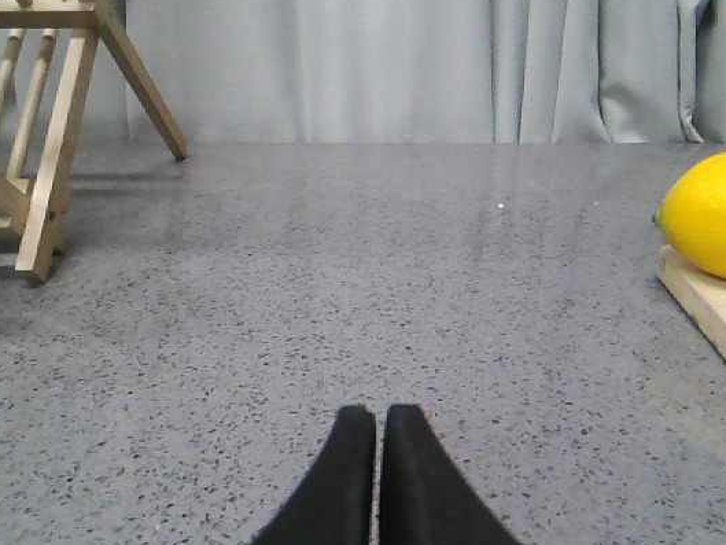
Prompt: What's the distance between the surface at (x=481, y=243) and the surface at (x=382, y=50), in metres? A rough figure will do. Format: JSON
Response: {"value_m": 0.30}

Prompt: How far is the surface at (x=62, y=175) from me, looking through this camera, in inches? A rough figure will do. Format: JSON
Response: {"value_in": 16}

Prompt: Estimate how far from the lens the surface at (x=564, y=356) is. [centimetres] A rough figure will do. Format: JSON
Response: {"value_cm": 31}

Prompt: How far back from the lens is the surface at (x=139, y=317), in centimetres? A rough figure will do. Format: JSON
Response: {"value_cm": 35}

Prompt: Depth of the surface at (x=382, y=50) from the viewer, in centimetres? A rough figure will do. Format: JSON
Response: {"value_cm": 66}

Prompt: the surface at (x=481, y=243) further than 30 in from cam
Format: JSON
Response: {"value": false}

